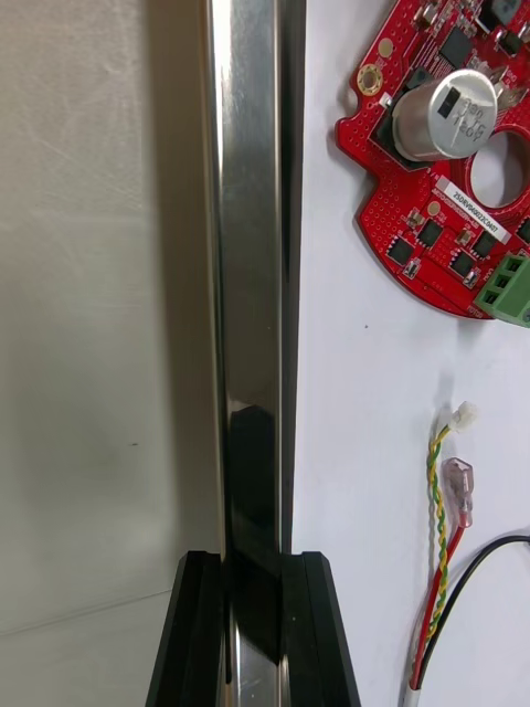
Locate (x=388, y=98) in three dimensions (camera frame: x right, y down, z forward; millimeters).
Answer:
(32, -61, 104)

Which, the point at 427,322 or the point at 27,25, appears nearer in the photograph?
the point at 27,25

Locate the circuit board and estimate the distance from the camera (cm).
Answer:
(443, 189), 11.5 cm

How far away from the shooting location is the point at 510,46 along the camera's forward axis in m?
0.111

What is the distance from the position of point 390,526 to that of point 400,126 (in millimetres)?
116

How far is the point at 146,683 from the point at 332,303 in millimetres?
118

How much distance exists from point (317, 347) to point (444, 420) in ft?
0.166

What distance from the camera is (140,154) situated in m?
0.090

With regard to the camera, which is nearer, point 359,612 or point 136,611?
point 136,611

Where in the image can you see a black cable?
[467,572]

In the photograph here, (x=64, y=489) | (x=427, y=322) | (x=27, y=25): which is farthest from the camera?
(x=427, y=322)

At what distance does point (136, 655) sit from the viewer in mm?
117

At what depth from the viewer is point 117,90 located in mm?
86

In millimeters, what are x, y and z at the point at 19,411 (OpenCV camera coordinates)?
(-50, 12, 92)

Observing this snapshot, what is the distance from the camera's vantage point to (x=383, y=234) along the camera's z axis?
11.2cm

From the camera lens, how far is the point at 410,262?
11.7cm

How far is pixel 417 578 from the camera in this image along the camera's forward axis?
5.84 inches

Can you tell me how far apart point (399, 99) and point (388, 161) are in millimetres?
14

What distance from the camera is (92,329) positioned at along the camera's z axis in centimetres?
9.5
